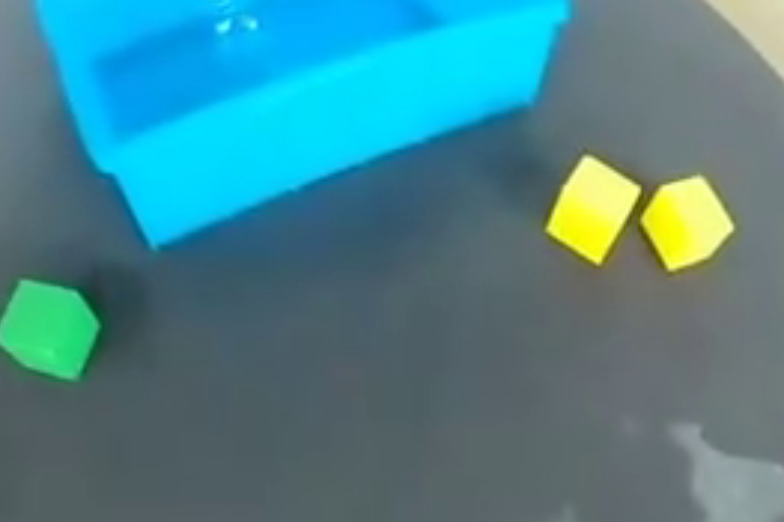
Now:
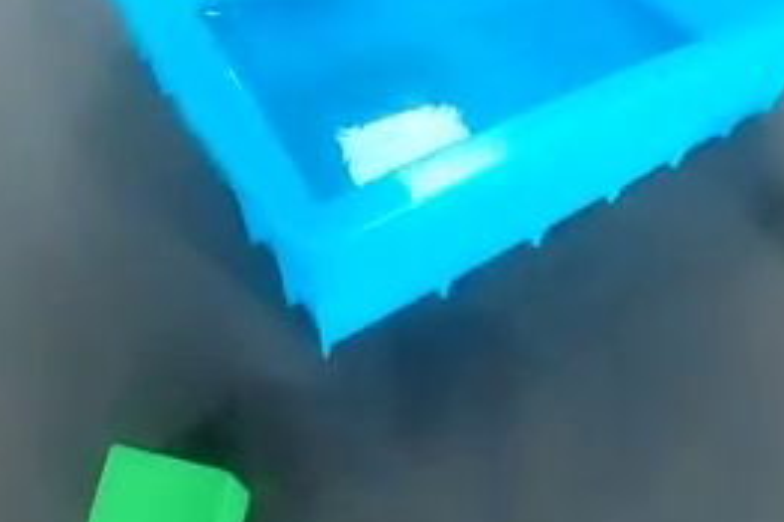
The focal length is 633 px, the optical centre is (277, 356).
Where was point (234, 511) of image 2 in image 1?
[88, 330]
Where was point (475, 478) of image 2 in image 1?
[234, 323]
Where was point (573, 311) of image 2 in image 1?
[319, 230]
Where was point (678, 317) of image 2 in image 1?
[399, 236]
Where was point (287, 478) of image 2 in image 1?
[124, 319]
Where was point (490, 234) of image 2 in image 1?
[260, 179]
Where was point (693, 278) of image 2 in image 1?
[418, 212]
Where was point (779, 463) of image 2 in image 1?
[473, 335]
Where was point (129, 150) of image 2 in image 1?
[69, 137]
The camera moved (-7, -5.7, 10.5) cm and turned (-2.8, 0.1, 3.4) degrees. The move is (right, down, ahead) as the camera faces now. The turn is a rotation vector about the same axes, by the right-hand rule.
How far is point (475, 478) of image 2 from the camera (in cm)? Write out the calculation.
Match in image 1: (234, 323)
Lens distortion: too large to triangulate
Depth ≈ 15.4 cm
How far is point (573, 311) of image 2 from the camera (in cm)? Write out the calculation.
Match in image 1: (319, 230)
Lens distortion: too large to triangulate
Depth ≈ 16.6 cm
